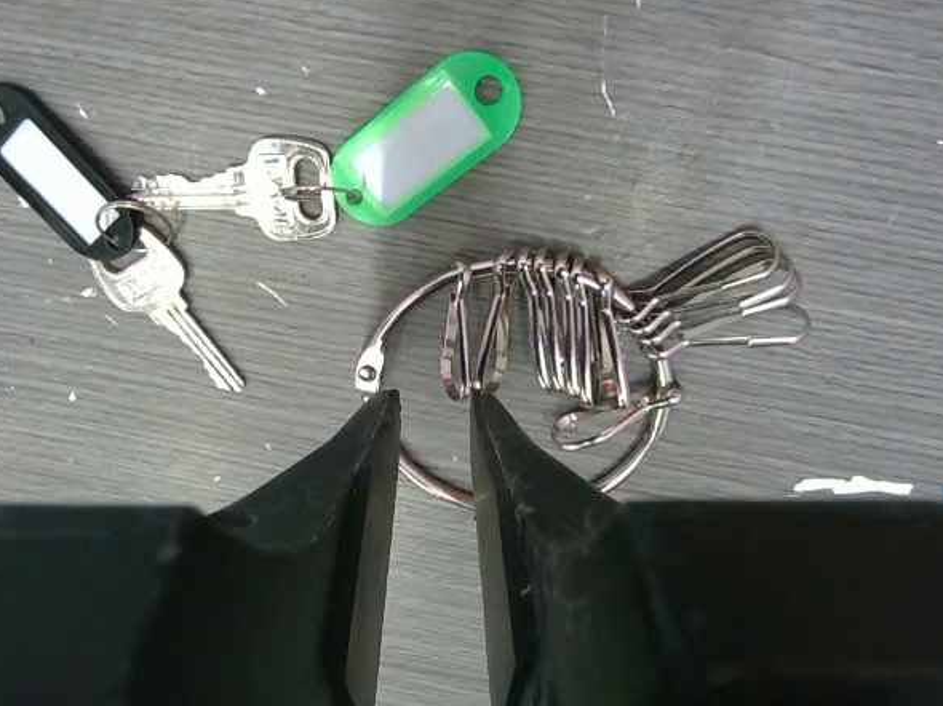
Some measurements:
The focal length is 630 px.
If the green tag at 445,123 and the black-tagged key at 23,139 swapped places, which way would the black-tagged key at 23,139 have to move across the image, left or right?
(a) right
(b) left
(a)
Suppose something hits the black-tagged key at 23,139 on the side next to the green tag at 445,123. Does the black-tagged key at 23,139 move left or right in the image?
(a) right
(b) left
(b)
